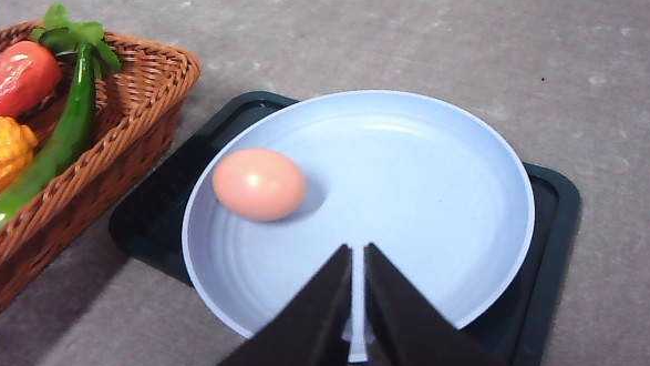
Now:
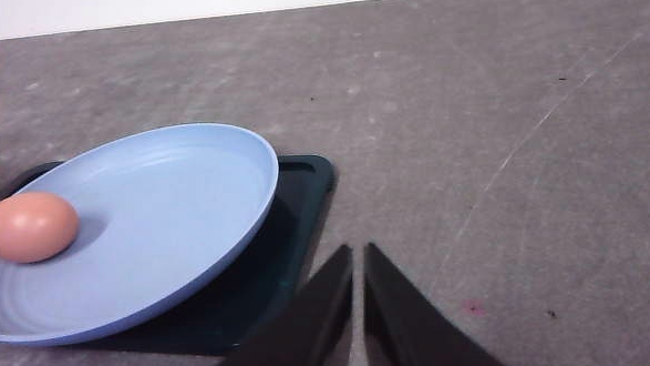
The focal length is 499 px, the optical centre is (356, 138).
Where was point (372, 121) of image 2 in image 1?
[624, 135]
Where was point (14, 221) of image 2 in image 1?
[247, 178]
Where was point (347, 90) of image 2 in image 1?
[587, 78]
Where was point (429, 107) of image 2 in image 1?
out of view
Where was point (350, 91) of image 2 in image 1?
[592, 81]
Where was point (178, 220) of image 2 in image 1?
[400, 213]
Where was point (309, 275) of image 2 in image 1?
[552, 344]
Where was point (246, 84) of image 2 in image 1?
[461, 37]
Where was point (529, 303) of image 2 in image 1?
out of view
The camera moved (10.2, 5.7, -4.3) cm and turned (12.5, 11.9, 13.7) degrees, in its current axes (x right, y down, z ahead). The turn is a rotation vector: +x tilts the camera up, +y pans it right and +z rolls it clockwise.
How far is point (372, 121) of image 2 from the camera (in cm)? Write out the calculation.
In image 1: (624, 135)
Lens distortion: small
Without the rotation = (624, 135) rotated by (-12.5, -11.9, -13.7) degrees = (510, 193)
Disparity in x = 510 − 372 = 138 px
Pixels from centre = 510 − 356 = 154 px
Depth = (focal length × move right − pixels from centre × move ahead) / disparity = (499 × 10.2 − 154 × (-4.3)) / 138 = (5089.8 − (-662.2)) / 138 = 5752 / 138 = 41.7 cm
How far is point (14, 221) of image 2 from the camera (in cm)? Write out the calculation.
In image 1: (247, 178)
Lens distortion: small
Without the rotation = (247, 178) rotated by (-12.5, -11.9, -13.7) degrees = (152, 339)
Disparity in x = 152 − 14 = 138 px
Pixels from centre = 152 − 356 = -204 px
Depth = (focal length × move right − pixels from centre × move ahead) / disparity = (499 × 10.2 − (-204) × (-4.3)) / 138 = (5089.8 − 877.2) / 138 = 4212.6 / 138 = 30.5 cm
